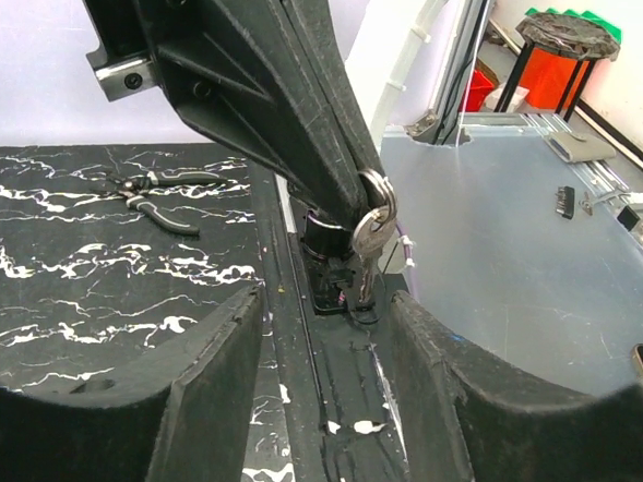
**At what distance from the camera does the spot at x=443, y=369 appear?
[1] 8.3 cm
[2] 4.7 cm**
1

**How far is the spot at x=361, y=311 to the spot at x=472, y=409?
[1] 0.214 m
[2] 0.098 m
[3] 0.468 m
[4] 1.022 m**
3

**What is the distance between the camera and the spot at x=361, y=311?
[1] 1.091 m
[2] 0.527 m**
2

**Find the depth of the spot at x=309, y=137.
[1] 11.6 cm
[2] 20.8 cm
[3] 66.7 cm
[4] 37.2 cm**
1

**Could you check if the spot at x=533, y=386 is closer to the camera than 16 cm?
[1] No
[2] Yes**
2

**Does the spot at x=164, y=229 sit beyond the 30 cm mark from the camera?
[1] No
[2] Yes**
2

